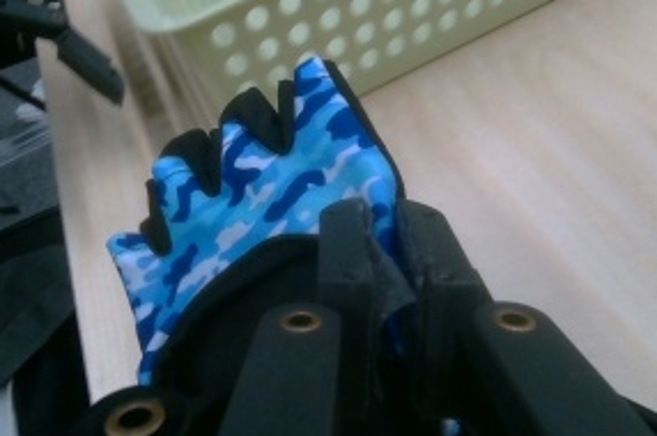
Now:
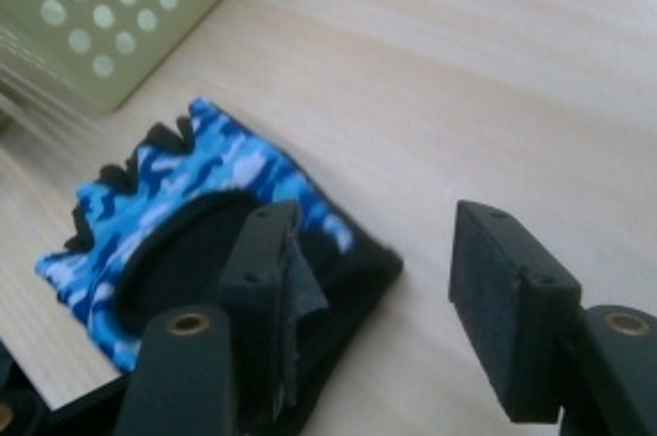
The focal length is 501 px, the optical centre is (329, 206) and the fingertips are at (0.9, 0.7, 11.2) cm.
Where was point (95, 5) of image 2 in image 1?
[274, 65]
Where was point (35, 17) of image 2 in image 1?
[220, 65]
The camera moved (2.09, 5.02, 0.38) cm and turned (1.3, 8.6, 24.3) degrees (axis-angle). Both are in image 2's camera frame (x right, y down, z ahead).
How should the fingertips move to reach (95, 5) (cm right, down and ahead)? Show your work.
In image 1: (274, 65)
Lens distortion: small
With the camera's turn undone = (274, 65) rotated by (-1.3, -8.6, -24.3) degrees = (146, 124)
Parallax in y = 124 - 5 = 119 px
Pixels from centre = 124 - 206 = -82 px
Depth = (focal length * move down - pixels from centre * move ahead) / parallax = (501 * 5.02 - (-82) * 0.38) / 119 = (2515.02 - (-31.16)) / 119 = 2546.18 / 119 = 21.4 cm
Right of the camera ≈ -10.1 cm
Down from the camera ≈ -8.7 cm
From the fingertips = (right, down, depth) - fingertips = (-10.1, -8.7, 21.4) - (0.9, 0.7, 11.2) = (-11.0, -9.4, 10.2) cm
Between the fingers? no
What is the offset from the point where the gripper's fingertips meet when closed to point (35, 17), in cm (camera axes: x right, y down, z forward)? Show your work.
In image 1: (220, 65)
Lens distortion: small
With the camera's turn undone = (220, 65) rotated by (-1.3, -8.6, -24.3) degrees = (91, 146)
Parallax in y = 146 - 17 = 129 px
Pixels from centre = 146 - 206 = -60 px
Depth = (focal length * move down - pixels from centre * move ahead) / parallax = (501 * 5.02 - (-60) * 0.38) / 129 = (2515.02 - (-22.8)) / 129 = 2537.82 / 129 = 19.7 cm
Right of the camera ≈ -11.7 cm
Down from the camera ≈ -7.5 cm
From the fingertips = (right, down, depth) - fingertips = (-11.7, -7.5, 19.7) - (0.9, 0.7, 11.2) = (-12.6, -8.2, 8.5) cm
Between the fingers? no
